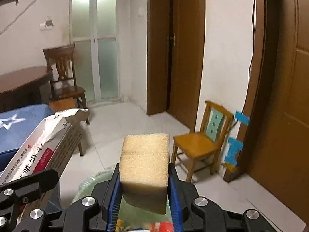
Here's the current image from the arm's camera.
- the yellow sponge at pixel (145, 163) physical width (inches): 1.2
- farther one between the small wooden chair at pixel (202, 143) and the yellow sponge at pixel (145, 163): small wooden chair
- the small wooden chair at pixel (202, 143)–the box at pixel (45, 151) distance (inches): 47.0
- the box at pixel (45, 151) distance to camera (inches): 5.5
